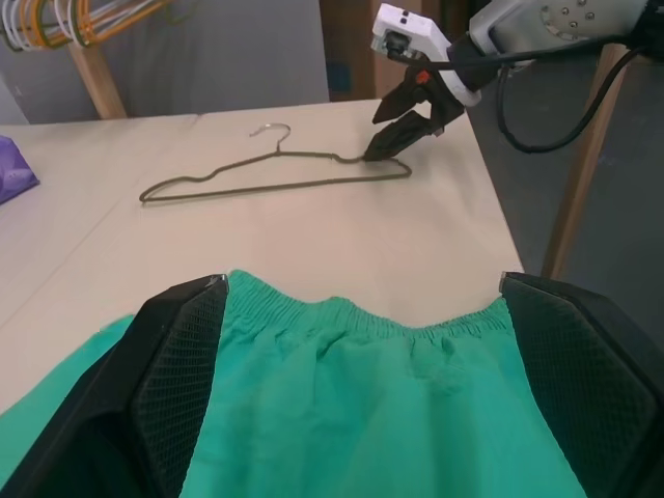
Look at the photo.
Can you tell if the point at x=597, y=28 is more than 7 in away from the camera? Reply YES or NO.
YES

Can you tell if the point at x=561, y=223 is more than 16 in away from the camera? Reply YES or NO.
YES

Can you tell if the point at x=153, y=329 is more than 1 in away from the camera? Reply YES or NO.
YES

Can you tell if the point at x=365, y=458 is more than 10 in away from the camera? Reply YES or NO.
NO

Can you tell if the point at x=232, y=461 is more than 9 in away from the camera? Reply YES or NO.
NO

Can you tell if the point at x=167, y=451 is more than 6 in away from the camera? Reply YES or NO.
NO

